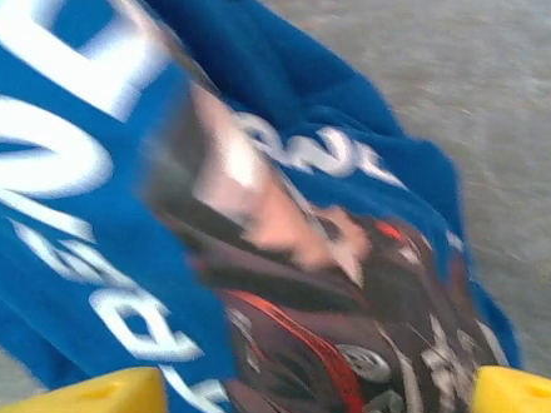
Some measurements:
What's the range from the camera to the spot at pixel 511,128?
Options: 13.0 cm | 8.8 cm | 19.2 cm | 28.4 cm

28.4 cm

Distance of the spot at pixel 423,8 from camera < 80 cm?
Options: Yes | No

Yes

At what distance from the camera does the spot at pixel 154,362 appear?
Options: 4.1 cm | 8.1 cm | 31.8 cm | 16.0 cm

16.0 cm

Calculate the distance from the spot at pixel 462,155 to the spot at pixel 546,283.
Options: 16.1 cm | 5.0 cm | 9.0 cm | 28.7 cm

9.0 cm

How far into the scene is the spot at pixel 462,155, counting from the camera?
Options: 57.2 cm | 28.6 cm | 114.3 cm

28.6 cm

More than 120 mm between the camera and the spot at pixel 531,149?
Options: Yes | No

Yes

